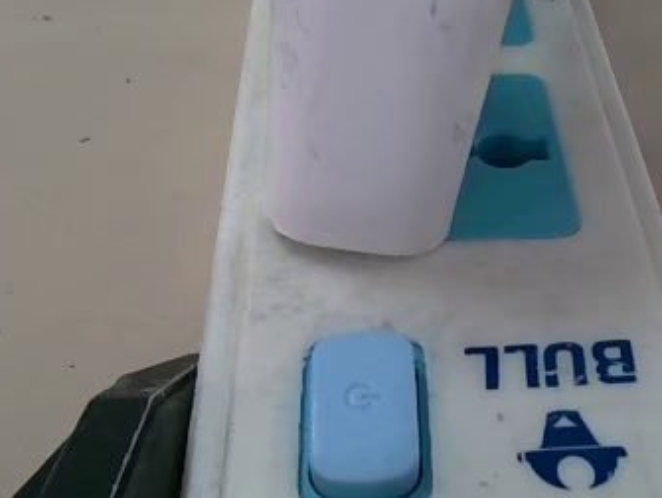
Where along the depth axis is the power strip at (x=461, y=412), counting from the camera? Close to 7.9 cm.
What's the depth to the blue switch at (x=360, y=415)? 7.6 cm, roughly.
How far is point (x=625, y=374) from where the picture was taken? About 8.0 cm from the camera.
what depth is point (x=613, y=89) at About 11.6 cm.
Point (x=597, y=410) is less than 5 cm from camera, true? nope
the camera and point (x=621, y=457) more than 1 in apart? yep
